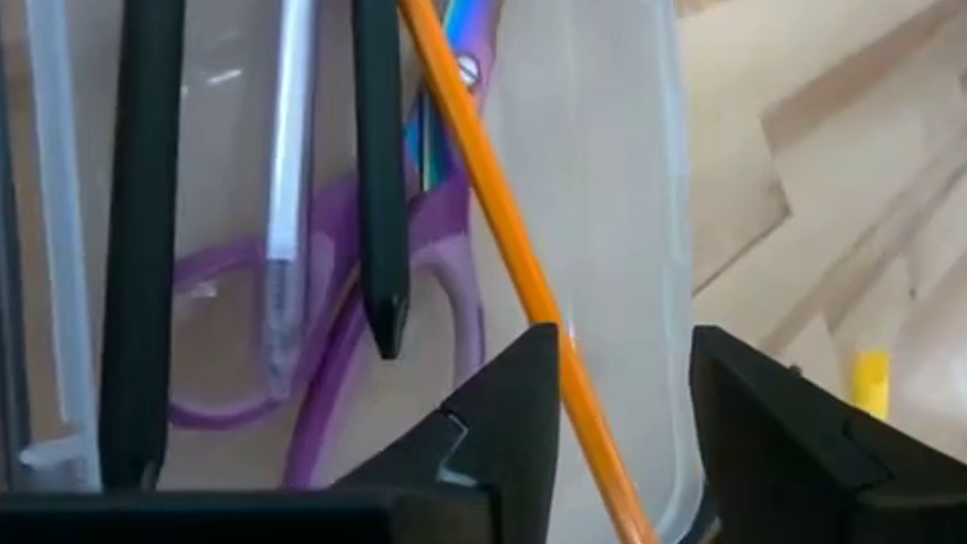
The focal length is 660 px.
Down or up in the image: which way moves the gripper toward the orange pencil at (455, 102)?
up
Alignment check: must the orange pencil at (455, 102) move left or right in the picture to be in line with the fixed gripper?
right
